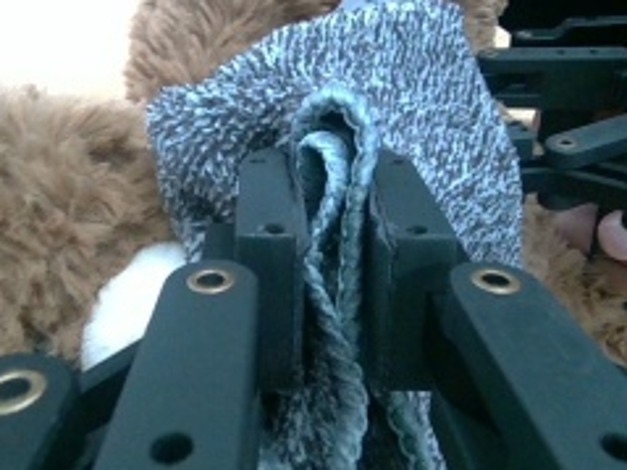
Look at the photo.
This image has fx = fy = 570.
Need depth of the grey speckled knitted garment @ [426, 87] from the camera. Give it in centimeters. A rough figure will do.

approx. 13 centimeters

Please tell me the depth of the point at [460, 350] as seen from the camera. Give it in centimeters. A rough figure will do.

approx. 7 centimeters

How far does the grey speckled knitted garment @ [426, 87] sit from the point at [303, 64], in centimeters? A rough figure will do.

approx. 3 centimeters

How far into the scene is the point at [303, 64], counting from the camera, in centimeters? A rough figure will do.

approx. 12 centimeters

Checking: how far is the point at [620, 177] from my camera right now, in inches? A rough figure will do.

approx. 7 inches

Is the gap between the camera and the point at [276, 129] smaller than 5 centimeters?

no

